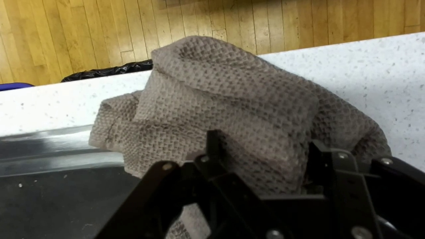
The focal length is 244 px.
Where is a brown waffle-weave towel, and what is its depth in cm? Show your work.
Position in the image: (199, 106)
Edge pixels: (114, 97), (386, 140)
Size in the image = √((386 - 114)² + (140 - 97)²) = 275 px
Actual size ≈ 19.3 cm
Depth = focal length × actual size / size in the image = 244 × 19.3 / 275 = 17.1 cm
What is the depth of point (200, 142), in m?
0.159
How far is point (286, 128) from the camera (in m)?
0.135
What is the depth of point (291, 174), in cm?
13.1
